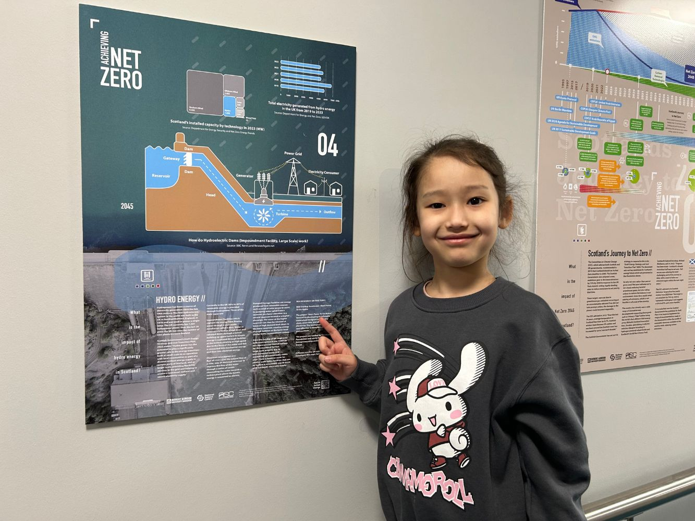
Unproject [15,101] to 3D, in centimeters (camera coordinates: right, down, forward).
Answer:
(-46, -22, 66)

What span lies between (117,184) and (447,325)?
55 centimetres

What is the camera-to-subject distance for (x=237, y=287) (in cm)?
78

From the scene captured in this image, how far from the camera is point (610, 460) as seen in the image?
109 centimetres

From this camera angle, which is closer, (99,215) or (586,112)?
(99,215)

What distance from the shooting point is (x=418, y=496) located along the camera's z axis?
2.41 feet

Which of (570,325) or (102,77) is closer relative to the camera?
(102,77)

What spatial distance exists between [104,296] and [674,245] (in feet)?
3.93

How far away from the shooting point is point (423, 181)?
79 cm

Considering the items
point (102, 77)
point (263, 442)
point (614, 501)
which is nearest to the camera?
point (102, 77)

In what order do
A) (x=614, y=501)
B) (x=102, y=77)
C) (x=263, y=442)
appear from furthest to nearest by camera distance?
1. (x=614, y=501)
2. (x=263, y=442)
3. (x=102, y=77)

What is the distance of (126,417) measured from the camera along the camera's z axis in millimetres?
724

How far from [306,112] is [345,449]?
605mm

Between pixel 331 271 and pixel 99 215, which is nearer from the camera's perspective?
pixel 99 215

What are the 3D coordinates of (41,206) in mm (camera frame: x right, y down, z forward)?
(-432, -76, 676)

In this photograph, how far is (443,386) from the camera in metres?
0.74

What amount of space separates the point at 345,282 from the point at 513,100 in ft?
1.67

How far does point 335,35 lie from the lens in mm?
821

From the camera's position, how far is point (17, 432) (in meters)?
0.68

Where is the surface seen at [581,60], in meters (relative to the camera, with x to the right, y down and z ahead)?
(0.49, -0.42, 1.00)

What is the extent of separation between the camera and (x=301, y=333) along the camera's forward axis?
0.83 m

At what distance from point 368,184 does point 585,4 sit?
619 millimetres

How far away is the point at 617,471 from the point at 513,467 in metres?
0.56
